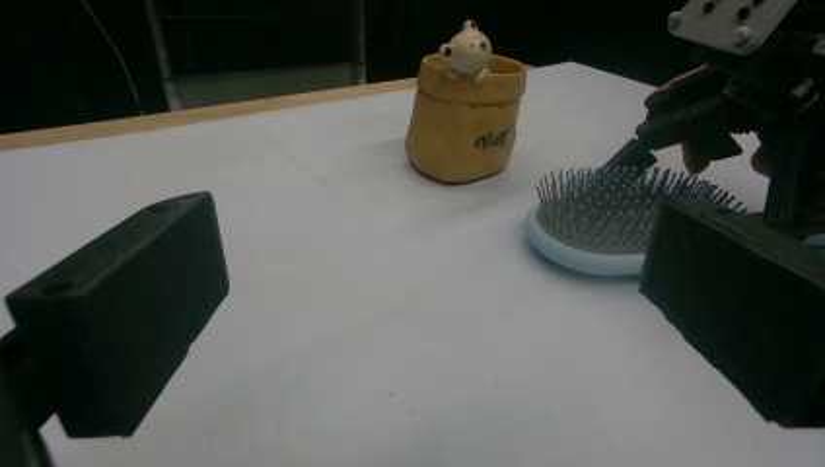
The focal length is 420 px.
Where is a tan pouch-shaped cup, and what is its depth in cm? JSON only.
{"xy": [467, 117], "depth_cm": 28.1}
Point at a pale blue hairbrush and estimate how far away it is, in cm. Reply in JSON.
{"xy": [594, 220], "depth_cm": 23.2}
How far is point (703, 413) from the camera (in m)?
0.17
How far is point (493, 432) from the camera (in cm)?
15.4
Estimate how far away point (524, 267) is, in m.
0.23
